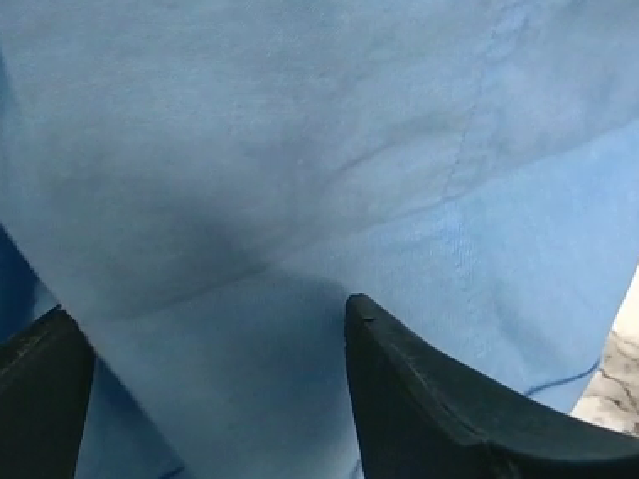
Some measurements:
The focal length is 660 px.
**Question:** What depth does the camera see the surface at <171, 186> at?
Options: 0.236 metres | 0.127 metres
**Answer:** 0.127 metres

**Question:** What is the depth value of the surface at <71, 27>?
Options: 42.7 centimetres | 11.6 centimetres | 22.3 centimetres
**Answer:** 11.6 centimetres

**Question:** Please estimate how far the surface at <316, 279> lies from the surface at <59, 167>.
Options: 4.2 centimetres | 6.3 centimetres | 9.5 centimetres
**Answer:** 6.3 centimetres

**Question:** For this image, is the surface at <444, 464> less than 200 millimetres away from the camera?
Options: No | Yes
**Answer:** Yes

